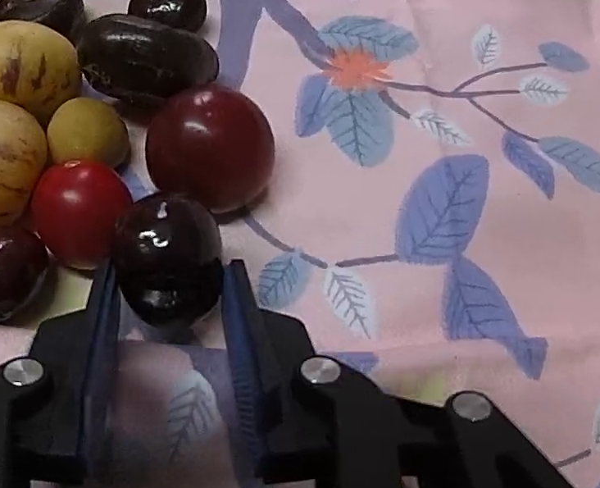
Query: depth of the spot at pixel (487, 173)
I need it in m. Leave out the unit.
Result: 0.175
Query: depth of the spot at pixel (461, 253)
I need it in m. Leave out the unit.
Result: 0.161
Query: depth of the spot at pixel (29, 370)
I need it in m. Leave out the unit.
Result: 0.073
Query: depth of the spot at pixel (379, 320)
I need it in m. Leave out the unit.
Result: 0.150
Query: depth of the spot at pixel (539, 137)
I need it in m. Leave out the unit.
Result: 0.186
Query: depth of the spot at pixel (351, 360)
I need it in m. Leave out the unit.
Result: 0.127
